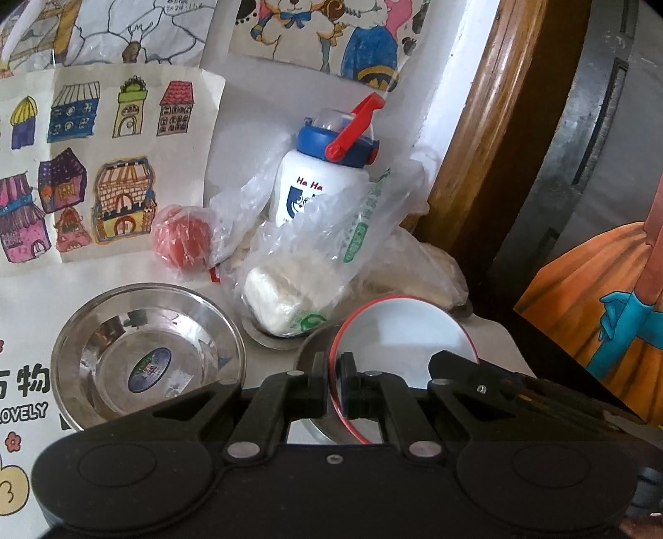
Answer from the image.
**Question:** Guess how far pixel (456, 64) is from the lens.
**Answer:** The camera is 39.6 cm from pixel (456, 64).

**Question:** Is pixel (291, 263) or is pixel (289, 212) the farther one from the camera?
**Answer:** Pixel (289, 212) is deeper.

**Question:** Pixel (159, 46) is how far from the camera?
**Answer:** It's about 20.5 cm away.

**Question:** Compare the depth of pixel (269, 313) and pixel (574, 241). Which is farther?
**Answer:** Probably pixel (574, 241).

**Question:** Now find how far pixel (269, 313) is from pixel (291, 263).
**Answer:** Estimated: 4.8 cm.

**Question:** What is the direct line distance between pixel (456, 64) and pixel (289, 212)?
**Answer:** About 39.1 cm, straight-line.

